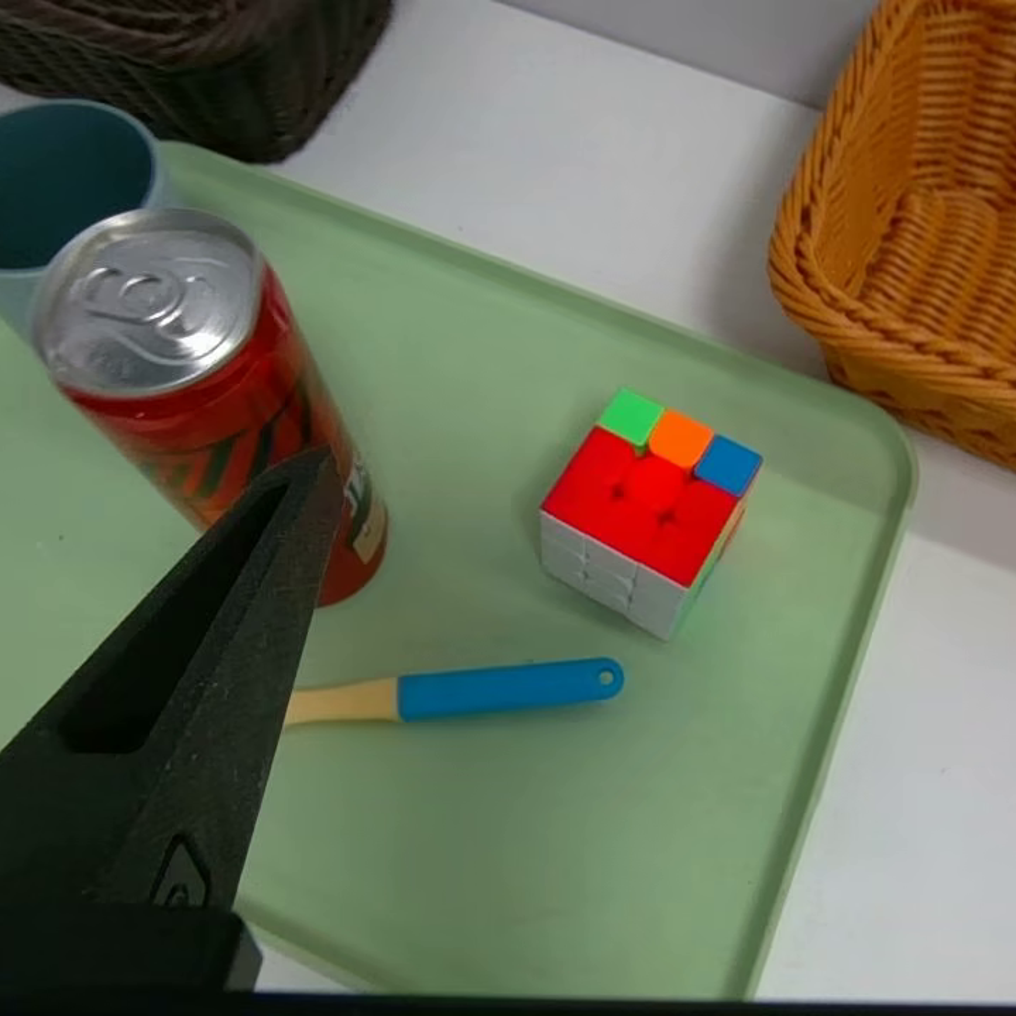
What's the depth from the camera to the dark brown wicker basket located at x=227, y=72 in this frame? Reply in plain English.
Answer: The dark brown wicker basket located at x=227, y=72 sits about 348 millimetres away.
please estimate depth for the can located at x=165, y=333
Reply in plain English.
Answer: It's 210 millimetres away.
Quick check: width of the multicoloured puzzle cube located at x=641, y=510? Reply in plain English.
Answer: Looks like 58 millimetres.
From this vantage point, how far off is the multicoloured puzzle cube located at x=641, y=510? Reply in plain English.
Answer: Somewhere near 298 millimetres.
